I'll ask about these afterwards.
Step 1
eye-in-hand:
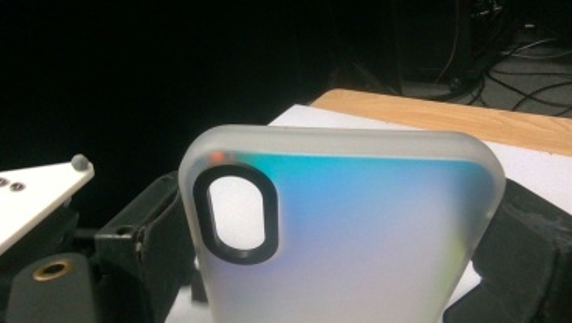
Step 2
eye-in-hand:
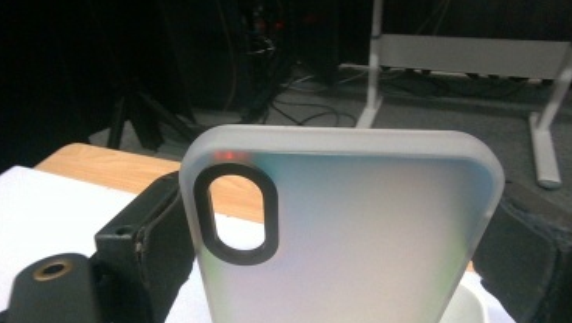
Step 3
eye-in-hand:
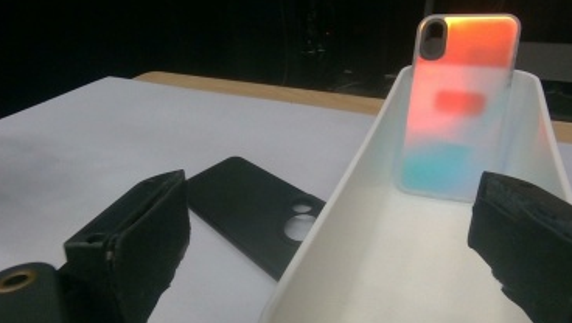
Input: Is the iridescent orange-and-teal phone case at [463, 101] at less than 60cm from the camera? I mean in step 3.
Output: yes
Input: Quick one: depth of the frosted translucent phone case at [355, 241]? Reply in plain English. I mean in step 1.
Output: That's 7.6cm.
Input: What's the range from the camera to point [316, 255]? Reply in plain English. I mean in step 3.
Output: It's about 13.9cm away.
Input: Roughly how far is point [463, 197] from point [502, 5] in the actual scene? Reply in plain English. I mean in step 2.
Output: Looks like 177.1cm.
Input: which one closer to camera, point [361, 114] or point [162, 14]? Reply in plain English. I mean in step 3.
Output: That would be point [361, 114].
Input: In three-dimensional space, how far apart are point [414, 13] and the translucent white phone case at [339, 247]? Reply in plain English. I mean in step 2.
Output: I'd say 175.7cm.
